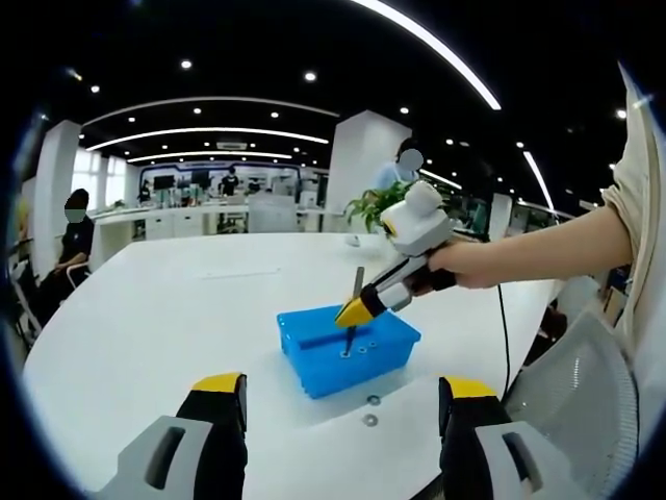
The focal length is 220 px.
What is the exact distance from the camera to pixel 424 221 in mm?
229

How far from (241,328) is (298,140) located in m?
5.34

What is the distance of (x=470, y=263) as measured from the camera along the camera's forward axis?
0.702 feet

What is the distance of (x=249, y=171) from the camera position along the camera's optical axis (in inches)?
173.00

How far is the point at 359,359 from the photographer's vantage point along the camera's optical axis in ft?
0.76

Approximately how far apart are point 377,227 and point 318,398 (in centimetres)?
70.8

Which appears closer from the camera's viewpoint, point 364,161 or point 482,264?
point 482,264

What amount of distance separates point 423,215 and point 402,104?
356.5 cm

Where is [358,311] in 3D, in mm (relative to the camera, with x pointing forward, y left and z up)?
(251, -16, -48)

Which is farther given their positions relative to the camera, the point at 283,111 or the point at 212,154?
the point at 212,154

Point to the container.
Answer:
(322,366)

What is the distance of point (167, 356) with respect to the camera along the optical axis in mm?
218

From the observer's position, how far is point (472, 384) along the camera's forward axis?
0.09 m

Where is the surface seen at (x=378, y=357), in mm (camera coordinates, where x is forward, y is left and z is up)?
(249, -41, -105)

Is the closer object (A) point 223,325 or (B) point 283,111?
(A) point 223,325

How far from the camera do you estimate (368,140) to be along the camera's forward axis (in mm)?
2919

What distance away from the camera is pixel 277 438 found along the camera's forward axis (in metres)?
0.16

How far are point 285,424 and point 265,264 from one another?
53.1 cm
